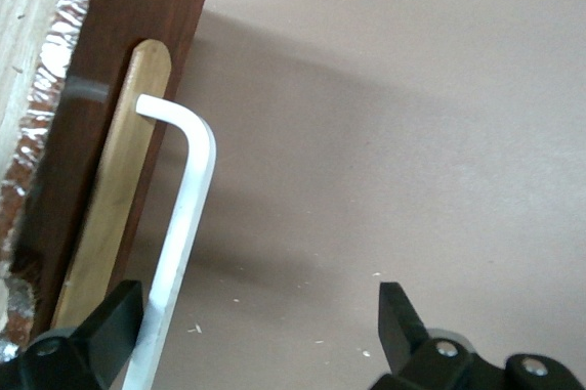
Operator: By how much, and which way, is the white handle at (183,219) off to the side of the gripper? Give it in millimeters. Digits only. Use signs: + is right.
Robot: -26
